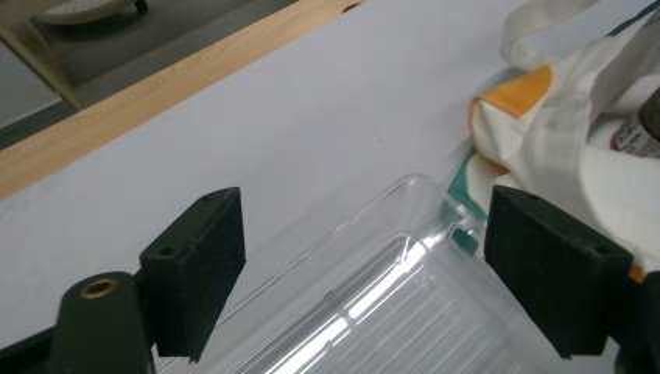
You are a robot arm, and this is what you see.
Give me the difference in range between pixel 75,228 and pixel 220,357, the first being farther. (Unit: millimetres) No need to be exact. Leave out the unit. 61
how far away is pixel 75,228 from pixel 550,21
(Unit: millimetres) No need to be exact. Leave out the unit. 416
which is deeper pixel 106,145 or pixel 31,50 pixel 31,50
What's the range from the camera to pixel 550,21 in millimetres? No need to be exact. Leave out the unit. 259
Depth reading at pixel 400,359 in millimetres? No need to be exact. Leave out the unit. 209
Tell me how far into the scene pixel 288,289 sits, measured from the camera. (Unit: millimetres) No need to be exact. Leave out the unit. 238
